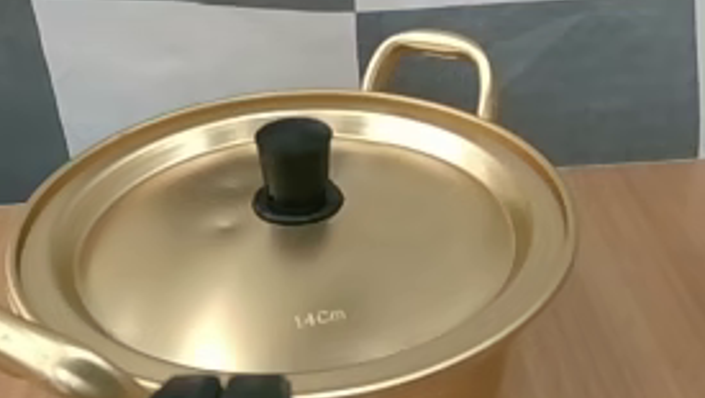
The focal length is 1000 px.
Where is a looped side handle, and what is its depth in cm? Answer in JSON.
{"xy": [411, 42], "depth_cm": 37.7}
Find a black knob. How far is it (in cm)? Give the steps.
Pixel: (293, 145)
Edges: (290, 120), (300, 222)
Size in the image = sqrt((300 - 290)**2 + (222 - 120)**2) = 102 px
Real size ~ 3.1 cm
Depth = focal length * real size / size in the image = 1000 * 3.1 / 102 = 30.4 cm
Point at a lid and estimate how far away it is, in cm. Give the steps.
Pixel: (344, 242)
Edges: (13, 253), (571, 236)
Size in the image = sqrt((571 - 13)**2 + (253 - 236)**2) = 558 px
Real size ~ 16.6 cm
Depth = focal length * real size / size in the image = 1000 * 16.6 / 558 = 29.7 cm
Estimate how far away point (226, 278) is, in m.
0.282
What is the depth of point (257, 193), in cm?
30.9
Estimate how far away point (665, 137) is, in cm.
46.4
